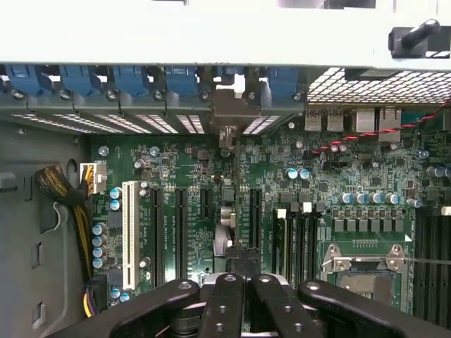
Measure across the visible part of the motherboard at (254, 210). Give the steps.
Physical span ≈ 27.6 cm
Edge pixels: (93, 207), (417, 215)
Span in the image = √((417 - 93)² + (215 - 207)²) = 324 px
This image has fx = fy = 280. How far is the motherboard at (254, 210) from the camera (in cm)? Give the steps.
Depth = focal length × physical span / span in the image = 280 × 27.6 / 324 = 23.9 cm
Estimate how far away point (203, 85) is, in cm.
12.1
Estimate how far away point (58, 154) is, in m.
0.193
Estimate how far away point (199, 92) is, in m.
0.122
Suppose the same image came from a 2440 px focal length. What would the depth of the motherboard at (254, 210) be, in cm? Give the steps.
Depth = focal length × physical span / span in the image = 2440 × 27.6 / 324 = 207.9 cm
